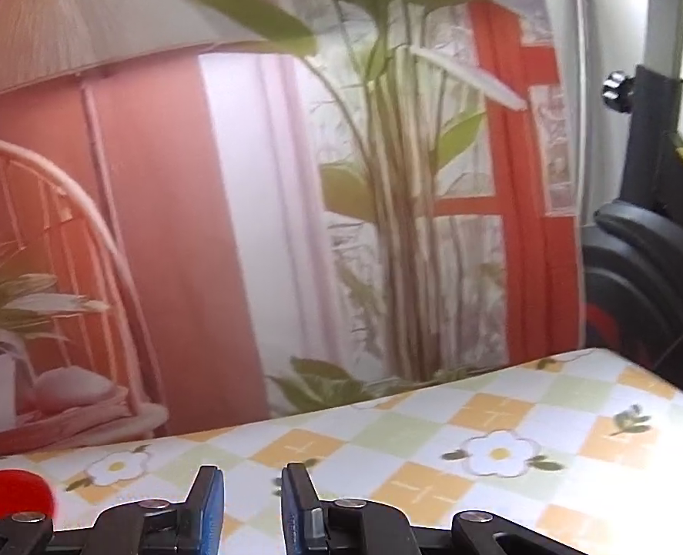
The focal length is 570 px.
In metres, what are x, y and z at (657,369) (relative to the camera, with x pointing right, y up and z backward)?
(0.398, -0.101, -0.635)

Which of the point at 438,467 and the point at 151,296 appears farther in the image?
the point at 151,296

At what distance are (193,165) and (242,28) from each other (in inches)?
5.56

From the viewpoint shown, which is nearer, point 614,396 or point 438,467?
point 438,467

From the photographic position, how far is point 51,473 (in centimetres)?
44.0

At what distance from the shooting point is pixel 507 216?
2.056 feet

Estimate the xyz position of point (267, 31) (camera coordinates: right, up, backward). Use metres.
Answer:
(-0.063, 0.236, -0.514)

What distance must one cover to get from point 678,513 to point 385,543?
0.336 meters

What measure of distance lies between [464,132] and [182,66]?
0.293m

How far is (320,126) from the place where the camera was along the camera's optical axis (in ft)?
1.838

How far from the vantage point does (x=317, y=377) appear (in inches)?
24.80

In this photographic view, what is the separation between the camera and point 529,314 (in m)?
0.660

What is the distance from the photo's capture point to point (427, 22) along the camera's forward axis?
1.814 ft

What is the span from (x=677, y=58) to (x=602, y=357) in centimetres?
36.6

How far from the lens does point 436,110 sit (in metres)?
0.578

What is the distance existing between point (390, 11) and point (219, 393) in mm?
445

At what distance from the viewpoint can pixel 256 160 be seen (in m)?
0.548

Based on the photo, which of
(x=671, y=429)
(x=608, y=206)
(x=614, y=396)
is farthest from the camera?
(x=608, y=206)

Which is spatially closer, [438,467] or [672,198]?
[438,467]

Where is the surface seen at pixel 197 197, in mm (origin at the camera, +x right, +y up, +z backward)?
(-136, 79, -541)

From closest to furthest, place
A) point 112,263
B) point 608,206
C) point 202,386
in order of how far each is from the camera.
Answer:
point 112,263, point 202,386, point 608,206

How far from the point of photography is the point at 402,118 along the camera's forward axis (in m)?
0.572

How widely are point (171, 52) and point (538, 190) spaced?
415 mm
